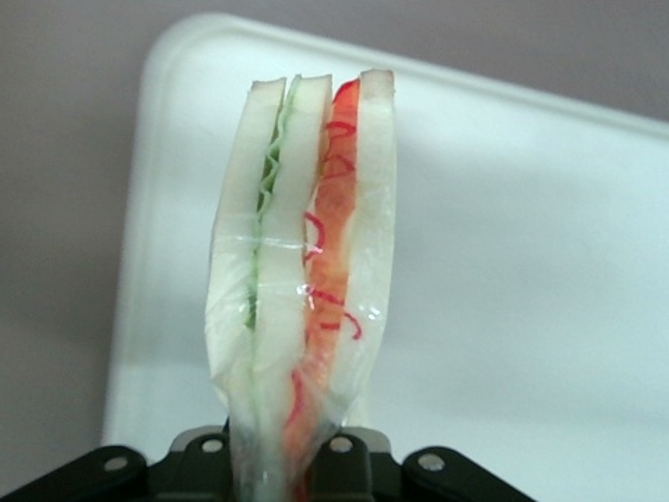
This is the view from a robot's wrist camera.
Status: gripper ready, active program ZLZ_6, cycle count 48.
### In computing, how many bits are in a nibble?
Four bits

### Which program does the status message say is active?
The active program is ZLZ_6.

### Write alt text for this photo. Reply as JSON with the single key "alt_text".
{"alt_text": "A black gripper holding a wrapped sandwich with green and orange-red fillings above a white tray."}

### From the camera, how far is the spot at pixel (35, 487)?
10.4 centimetres.

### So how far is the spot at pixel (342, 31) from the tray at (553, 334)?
19.6 centimetres.

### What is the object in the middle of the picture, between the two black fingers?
It is a sandwich in clear plastic wrapping.

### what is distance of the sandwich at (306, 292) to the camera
13.1 centimetres.

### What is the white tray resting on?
The white tray is resting on a plain grey surface.

